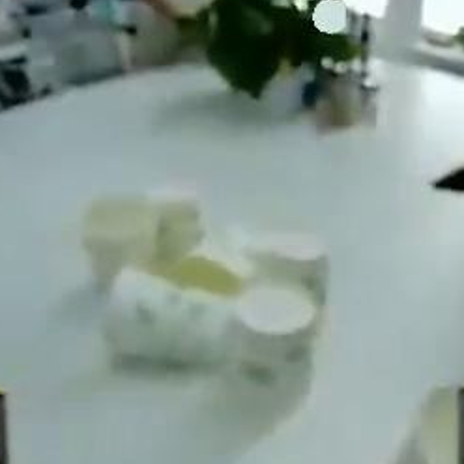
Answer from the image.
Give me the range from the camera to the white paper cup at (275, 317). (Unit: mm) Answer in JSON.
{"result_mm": 232}

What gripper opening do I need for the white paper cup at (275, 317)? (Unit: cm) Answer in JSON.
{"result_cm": 4.9}

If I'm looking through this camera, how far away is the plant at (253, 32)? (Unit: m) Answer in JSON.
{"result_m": 0.666}

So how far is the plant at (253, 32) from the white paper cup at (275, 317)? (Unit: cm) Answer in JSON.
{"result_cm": 59.6}

